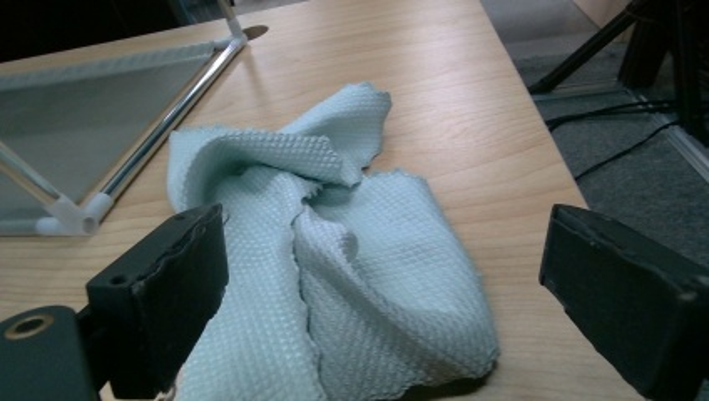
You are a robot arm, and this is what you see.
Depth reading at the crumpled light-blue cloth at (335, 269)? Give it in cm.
~12.5 cm
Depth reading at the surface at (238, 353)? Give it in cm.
~12.8 cm
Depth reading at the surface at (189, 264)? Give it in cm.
~7.4 cm
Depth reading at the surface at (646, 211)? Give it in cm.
~94.4 cm
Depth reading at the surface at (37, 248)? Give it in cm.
~21.2 cm
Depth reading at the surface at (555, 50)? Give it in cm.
~158.3 cm
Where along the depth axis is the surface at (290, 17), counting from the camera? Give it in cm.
~43.0 cm
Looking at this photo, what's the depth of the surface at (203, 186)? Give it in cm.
~18.0 cm
